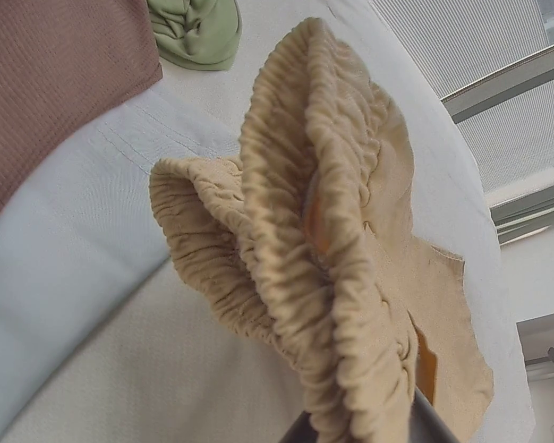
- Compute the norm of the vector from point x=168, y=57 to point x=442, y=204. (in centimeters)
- 51 cm
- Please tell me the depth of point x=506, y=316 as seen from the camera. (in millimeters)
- 633 mm
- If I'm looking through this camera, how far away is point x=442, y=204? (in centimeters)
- 48 cm
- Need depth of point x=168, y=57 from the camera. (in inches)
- 7 in
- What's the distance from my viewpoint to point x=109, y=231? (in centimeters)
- 12 cm
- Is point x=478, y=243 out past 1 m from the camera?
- no
